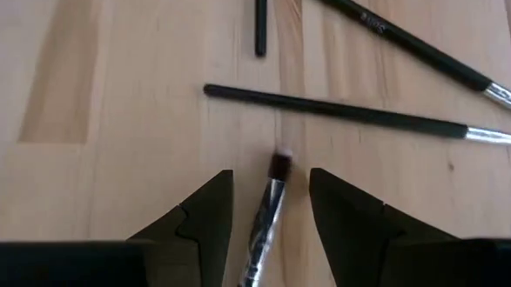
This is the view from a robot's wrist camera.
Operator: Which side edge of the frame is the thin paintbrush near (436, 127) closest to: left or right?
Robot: Right.
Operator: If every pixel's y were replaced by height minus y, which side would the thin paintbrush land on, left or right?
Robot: Right.
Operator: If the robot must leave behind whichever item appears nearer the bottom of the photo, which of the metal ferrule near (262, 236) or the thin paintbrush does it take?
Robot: The thin paintbrush.
